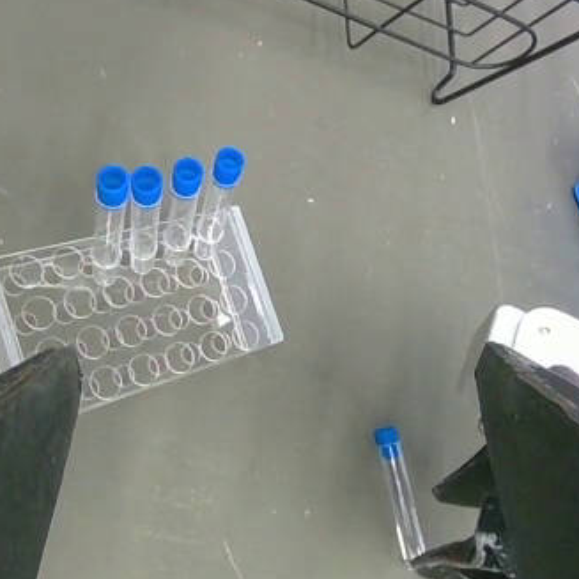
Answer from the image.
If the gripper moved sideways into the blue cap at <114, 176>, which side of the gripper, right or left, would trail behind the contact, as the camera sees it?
right
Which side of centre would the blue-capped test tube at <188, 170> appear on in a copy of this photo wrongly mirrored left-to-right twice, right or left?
left
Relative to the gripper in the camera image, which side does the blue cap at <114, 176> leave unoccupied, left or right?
right
